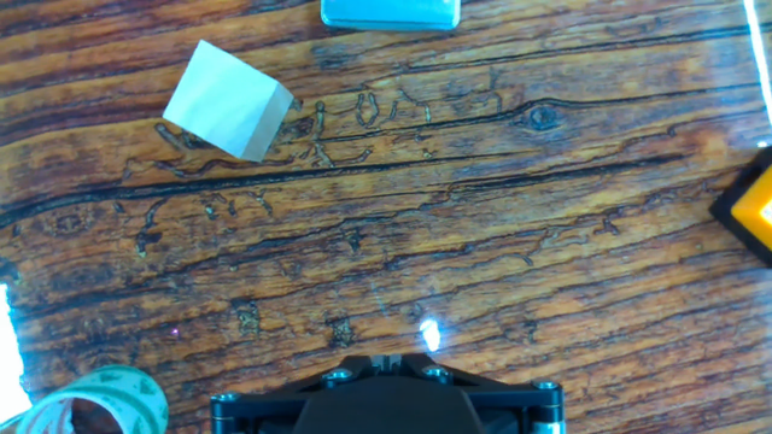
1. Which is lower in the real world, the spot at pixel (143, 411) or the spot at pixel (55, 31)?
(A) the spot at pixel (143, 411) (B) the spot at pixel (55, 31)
(B) the spot at pixel (55, 31)
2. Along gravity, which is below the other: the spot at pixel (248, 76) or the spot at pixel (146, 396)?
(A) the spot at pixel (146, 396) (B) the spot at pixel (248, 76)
(A) the spot at pixel (146, 396)
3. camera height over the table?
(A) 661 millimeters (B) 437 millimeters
(B) 437 millimeters
